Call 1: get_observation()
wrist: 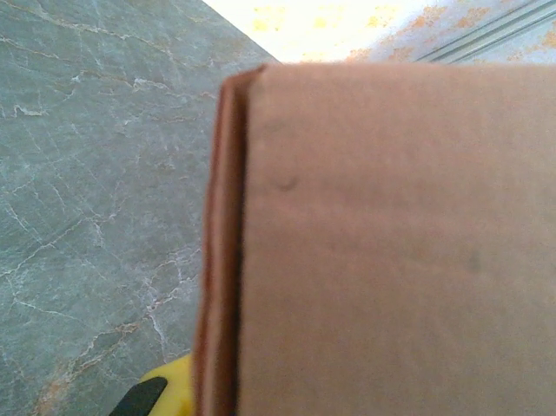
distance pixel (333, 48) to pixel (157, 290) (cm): 50
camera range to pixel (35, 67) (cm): 19
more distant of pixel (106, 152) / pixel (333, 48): pixel (333, 48)
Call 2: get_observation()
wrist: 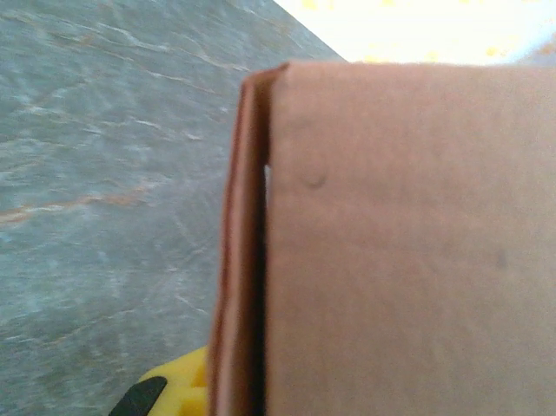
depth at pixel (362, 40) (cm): 44
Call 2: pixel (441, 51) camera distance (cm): 48
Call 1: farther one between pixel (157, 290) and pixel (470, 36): pixel (470, 36)
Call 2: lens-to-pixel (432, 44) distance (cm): 47
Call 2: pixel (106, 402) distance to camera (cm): 14
